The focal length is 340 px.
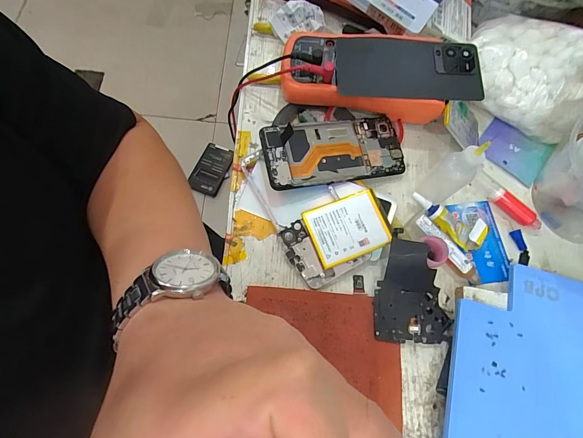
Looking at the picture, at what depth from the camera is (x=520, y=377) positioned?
0.30 metres

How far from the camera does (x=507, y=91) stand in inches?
15.20

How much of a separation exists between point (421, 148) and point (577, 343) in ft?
0.81

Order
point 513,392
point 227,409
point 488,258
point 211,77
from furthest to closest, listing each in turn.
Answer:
1. point 211,77
2. point 488,258
3. point 513,392
4. point 227,409

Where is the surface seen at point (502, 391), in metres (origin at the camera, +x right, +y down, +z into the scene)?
(0.184, 0.150, 0.299)

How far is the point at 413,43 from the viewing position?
0.38m

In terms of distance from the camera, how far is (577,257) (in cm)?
38.0

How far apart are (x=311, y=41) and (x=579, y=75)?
29.5 centimetres

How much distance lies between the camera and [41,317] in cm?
25.2

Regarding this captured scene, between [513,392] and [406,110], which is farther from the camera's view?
[406,110]

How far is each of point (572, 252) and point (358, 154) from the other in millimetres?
262

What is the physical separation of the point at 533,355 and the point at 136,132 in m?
0.42

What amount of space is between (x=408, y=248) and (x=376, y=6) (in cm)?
27.3

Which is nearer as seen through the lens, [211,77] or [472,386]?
[472,386]

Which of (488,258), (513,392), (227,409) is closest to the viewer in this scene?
(227,409)

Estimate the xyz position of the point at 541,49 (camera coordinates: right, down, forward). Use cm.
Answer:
(27.6, -18.7, 37.9)

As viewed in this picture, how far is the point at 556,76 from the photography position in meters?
0.37

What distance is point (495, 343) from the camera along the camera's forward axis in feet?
1.02

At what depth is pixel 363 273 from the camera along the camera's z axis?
1.142 feet

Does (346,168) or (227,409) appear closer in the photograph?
(227,409)

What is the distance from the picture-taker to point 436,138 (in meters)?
0.42

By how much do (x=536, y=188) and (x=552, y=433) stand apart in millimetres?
248

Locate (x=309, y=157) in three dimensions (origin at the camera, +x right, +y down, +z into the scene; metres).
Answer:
(0.020, -0.065, 0.365)
